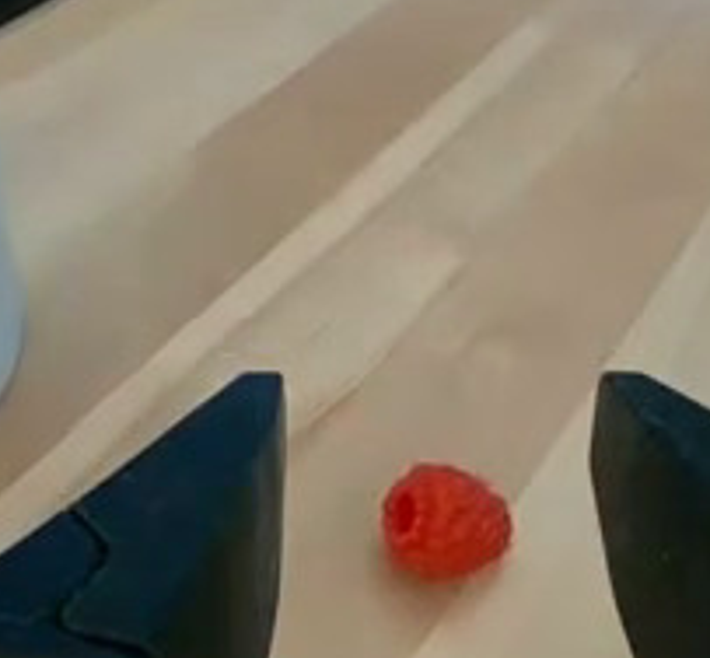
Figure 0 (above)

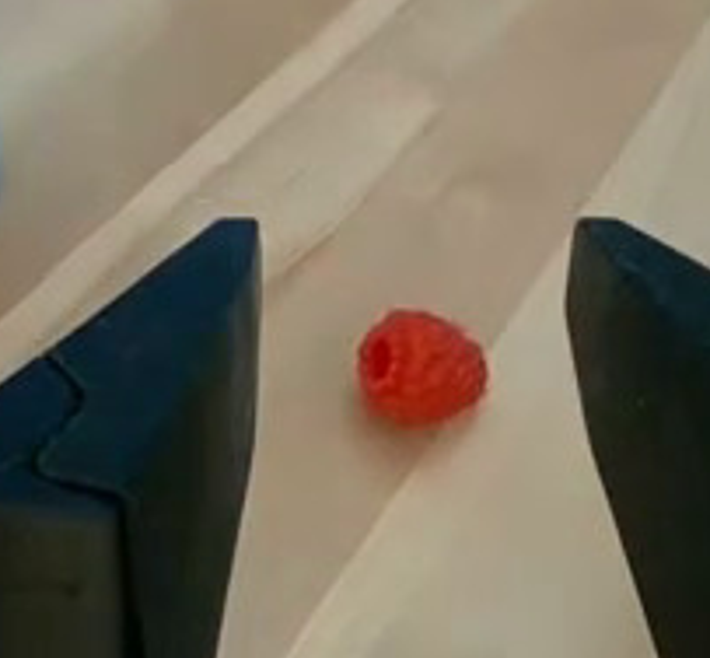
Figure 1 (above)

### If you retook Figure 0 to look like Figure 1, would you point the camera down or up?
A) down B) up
A

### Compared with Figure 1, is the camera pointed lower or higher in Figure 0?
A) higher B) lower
A

